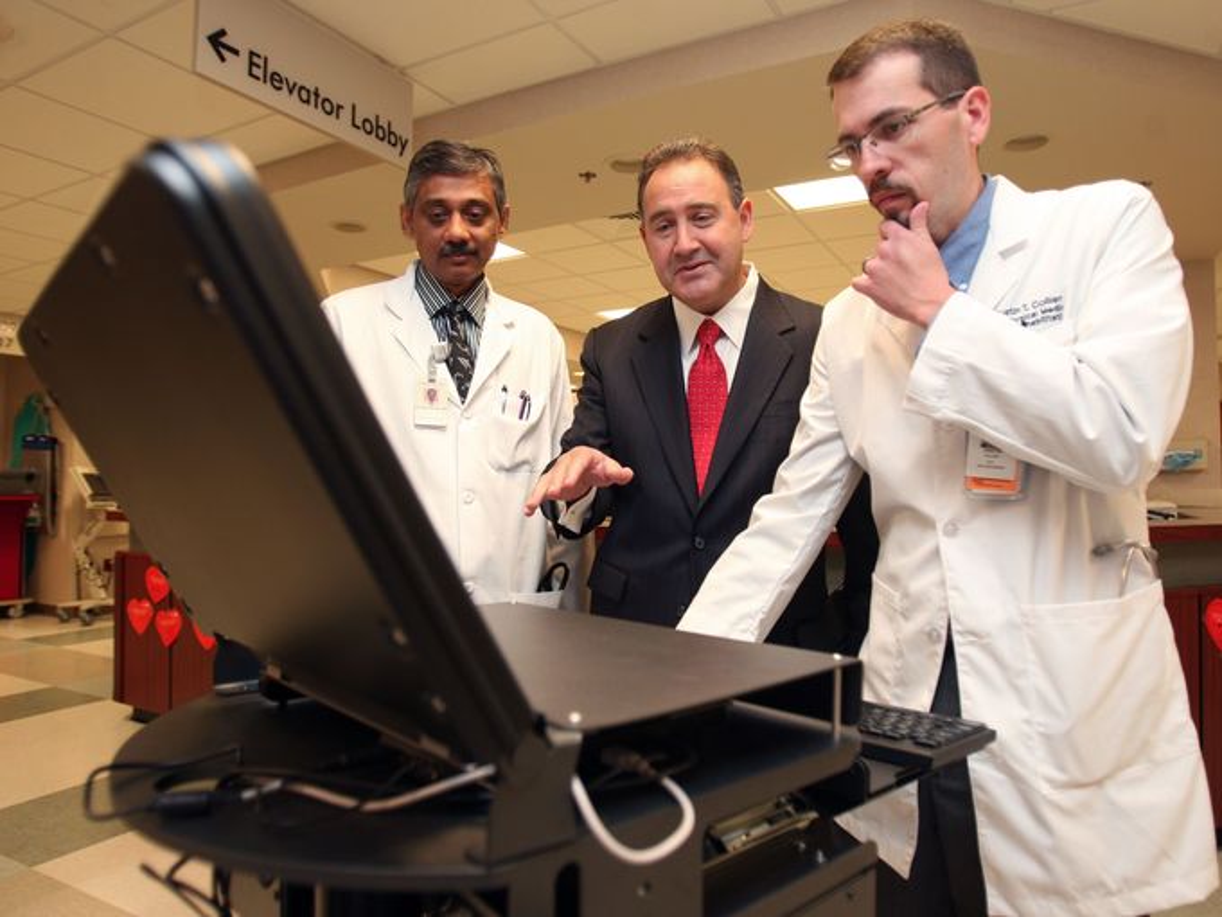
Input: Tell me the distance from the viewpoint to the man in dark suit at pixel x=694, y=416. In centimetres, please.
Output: 176.9 cm
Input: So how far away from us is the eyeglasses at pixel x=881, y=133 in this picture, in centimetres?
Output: 127.7 cm
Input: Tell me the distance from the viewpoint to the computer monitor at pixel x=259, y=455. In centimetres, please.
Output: 63.3 cm
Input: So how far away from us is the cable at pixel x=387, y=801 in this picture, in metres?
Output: 0.677 m
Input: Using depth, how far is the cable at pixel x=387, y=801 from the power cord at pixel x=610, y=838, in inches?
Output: 5.3 in
